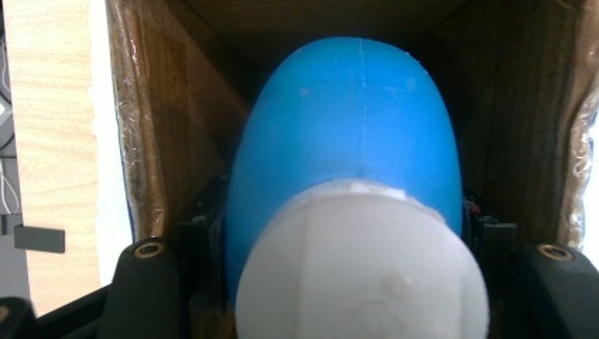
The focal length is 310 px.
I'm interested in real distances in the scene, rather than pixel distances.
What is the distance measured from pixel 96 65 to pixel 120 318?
239 mm

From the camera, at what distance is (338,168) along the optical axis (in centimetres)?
6.6

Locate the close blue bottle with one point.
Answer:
(346,141)

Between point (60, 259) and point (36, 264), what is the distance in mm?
23

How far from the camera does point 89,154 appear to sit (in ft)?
0.812

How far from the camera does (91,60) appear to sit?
0.238 m

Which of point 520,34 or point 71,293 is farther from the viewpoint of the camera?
point 71,293

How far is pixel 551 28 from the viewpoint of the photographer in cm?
7.2

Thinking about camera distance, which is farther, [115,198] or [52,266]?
[52,266]

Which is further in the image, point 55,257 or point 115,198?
point 55,257

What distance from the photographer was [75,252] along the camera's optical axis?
0.258m

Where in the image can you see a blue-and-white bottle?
(346, 185)

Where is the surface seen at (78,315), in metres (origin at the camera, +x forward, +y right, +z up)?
(0.064, -0.047, -0.031)

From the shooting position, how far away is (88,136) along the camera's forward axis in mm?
246

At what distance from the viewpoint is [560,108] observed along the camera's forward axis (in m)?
0.060

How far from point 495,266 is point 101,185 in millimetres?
264

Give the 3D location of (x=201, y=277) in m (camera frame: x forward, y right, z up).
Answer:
(0.075, -0.024, -0.026)

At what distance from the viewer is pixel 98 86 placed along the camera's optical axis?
0.231 metres
